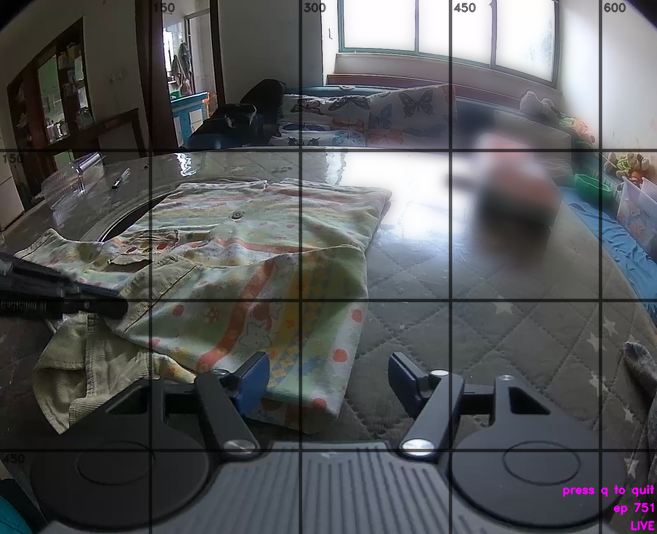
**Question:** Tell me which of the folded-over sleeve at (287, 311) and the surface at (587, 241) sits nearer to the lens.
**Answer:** the folded-over sleeve at (287, 311)

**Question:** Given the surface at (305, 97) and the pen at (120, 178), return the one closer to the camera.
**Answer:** the pen at (120, 178)

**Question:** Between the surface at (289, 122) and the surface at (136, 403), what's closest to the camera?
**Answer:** the surface at (136, 403)

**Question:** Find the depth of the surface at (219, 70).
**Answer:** about 1.784 m

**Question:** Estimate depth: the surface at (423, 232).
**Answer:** about 0.315 m

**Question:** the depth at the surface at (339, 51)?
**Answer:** about 2.114 m

